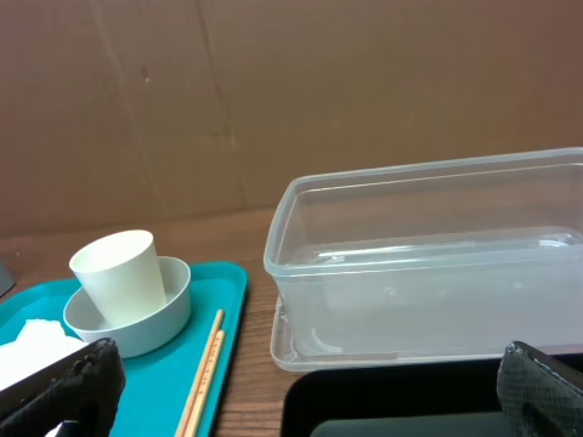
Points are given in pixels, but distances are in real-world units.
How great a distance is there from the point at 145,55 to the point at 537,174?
0.536m

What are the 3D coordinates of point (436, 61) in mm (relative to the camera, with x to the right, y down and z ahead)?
(206, -223, 546)

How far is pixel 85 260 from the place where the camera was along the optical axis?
0.382 metres

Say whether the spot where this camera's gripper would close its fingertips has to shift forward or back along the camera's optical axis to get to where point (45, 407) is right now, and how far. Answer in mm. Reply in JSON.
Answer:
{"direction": "back", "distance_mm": 24}

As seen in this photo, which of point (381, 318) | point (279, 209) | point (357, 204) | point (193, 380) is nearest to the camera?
point (381, 318)

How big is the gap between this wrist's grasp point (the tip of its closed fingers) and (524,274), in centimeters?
23.5

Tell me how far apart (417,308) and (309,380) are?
0.322 ft

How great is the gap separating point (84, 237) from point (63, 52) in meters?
0.291

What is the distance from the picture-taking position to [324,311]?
31.3 cm

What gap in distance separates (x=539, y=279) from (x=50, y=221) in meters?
0.753

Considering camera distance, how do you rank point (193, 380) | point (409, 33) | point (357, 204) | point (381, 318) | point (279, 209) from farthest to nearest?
point (409, 33), point (357, 204), point (279, 209), point (193, 380), point (381, 318)

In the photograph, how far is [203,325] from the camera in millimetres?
407

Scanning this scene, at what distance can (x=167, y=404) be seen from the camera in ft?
1.064

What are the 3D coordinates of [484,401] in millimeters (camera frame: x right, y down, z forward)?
(133, 126, 265)

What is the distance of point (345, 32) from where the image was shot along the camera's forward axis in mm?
538

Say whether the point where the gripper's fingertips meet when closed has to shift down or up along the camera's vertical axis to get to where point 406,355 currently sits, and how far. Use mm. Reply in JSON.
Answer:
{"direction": "down", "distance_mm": 78}

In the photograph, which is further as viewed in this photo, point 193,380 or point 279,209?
point 279,209

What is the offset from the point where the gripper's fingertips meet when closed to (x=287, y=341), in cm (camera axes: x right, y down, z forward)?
(-0.8, 8.0, 27.3)

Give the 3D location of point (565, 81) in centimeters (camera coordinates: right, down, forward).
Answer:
(39.4, -19.7, 54.4)

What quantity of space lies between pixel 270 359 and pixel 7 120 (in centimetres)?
58.6

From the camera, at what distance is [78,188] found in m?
0.681

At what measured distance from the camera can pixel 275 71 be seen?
1.867ft

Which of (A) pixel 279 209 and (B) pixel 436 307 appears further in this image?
(A) pixel 279 209

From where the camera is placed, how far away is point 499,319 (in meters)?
0.296

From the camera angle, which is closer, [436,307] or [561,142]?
[436,307]

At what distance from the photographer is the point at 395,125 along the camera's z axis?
59.2 cm

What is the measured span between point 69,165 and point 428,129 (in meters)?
0.581
